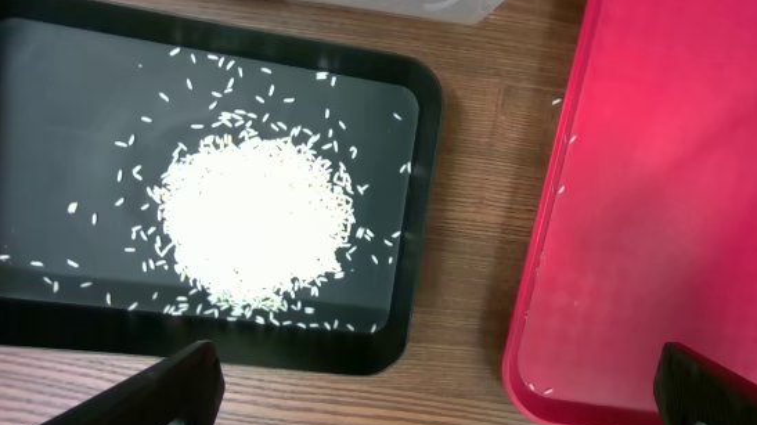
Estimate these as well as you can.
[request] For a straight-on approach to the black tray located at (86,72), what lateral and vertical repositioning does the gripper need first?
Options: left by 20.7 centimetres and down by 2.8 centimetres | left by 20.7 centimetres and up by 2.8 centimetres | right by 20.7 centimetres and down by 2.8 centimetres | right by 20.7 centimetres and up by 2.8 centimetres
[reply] left by 20.7 centimetres and up by 2.8 centimetres
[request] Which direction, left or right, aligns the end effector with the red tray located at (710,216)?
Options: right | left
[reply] right
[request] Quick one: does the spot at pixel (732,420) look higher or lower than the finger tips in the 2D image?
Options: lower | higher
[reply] lower
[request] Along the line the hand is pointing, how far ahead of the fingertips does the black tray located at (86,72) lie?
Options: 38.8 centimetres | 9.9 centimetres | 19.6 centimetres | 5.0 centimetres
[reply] 19.6 centimetres
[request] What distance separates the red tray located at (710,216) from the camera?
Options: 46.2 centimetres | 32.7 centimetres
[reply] 32.7 centimetres
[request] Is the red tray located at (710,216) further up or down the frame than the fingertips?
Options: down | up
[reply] up
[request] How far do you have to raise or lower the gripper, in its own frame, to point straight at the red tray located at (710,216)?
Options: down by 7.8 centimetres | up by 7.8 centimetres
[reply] down by 7.8 centimetres
